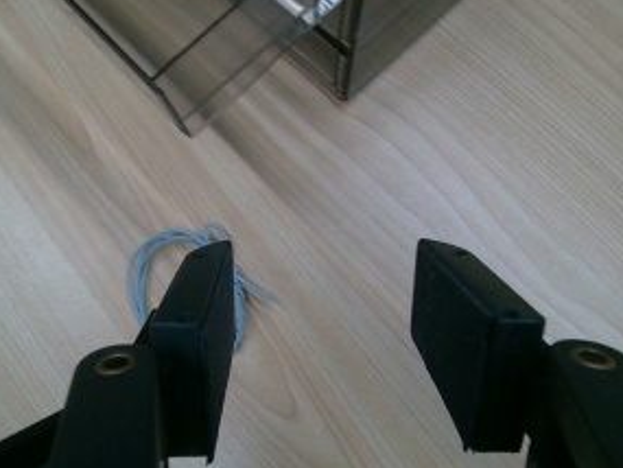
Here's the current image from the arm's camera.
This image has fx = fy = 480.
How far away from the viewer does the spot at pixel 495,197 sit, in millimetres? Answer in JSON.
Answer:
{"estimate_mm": 228}
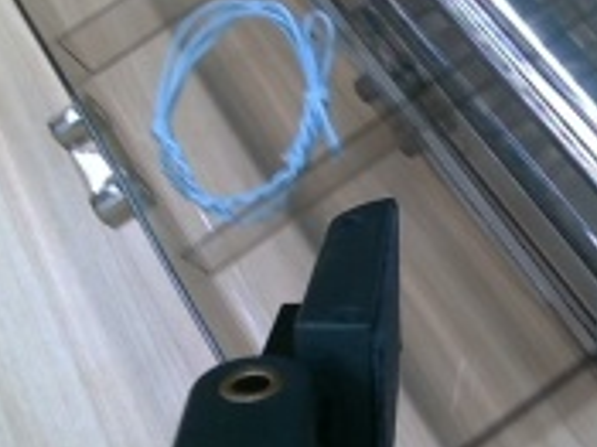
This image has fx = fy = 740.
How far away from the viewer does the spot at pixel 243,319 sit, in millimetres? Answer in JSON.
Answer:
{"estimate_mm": 260}
